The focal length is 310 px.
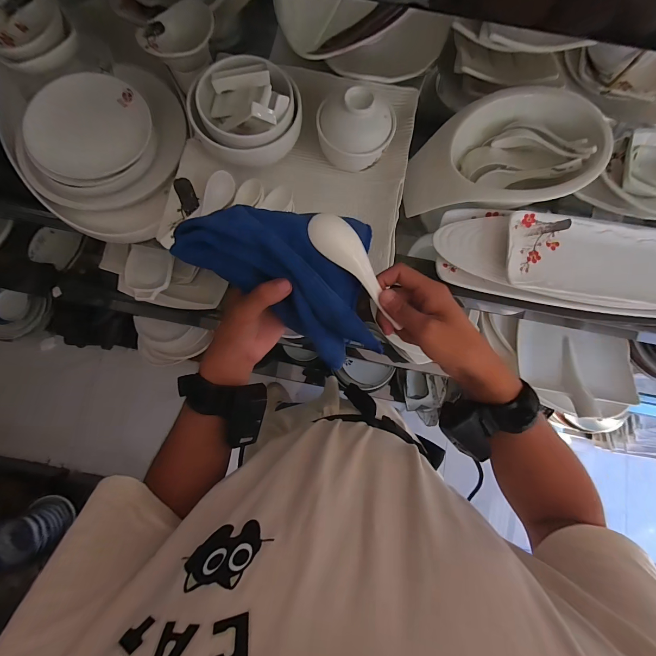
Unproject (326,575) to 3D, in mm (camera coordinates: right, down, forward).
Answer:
(-1, 154, 191)

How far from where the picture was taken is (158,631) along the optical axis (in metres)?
0.17

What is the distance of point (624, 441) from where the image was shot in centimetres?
116.8

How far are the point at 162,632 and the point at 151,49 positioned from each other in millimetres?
628

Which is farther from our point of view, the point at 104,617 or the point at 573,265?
the point at 573,265

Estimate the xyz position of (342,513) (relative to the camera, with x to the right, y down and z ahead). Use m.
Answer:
(0.011, 0.145, 0.238)

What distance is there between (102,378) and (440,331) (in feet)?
5.52

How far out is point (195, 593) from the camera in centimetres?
18.3

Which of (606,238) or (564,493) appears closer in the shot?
(564,493)

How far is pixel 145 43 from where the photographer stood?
1.405 feet

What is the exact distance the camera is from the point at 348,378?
1.08 metres

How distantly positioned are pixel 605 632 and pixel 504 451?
0.581ft

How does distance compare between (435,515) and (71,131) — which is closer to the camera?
(435,515)

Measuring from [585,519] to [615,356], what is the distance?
551mm

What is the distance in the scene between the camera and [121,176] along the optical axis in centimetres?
48.7

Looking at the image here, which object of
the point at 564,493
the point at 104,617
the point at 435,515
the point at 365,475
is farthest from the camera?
the point at 564,493

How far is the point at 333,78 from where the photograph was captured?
0.48 m

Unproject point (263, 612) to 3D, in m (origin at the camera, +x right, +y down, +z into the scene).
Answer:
(-0.036, 0.157, 0.169)

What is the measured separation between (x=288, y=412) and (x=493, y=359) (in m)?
0.34

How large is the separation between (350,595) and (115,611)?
0.474 feet

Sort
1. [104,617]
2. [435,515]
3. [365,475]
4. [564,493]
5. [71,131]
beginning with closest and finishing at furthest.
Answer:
[104,617] → [435,515] → [365,475] → [564,493] → [71,131]

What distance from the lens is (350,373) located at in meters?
1.08

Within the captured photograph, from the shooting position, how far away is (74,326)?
1.32 metres
